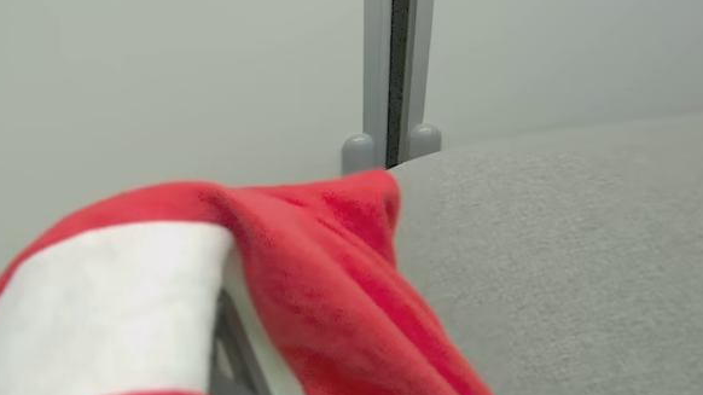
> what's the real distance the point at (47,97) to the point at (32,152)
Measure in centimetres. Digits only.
7.5
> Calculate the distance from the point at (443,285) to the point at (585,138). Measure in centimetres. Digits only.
19.7
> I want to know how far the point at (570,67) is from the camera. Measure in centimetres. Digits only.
78.8
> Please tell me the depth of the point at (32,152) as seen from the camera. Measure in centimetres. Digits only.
65.7
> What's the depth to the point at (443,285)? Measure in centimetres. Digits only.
36.1
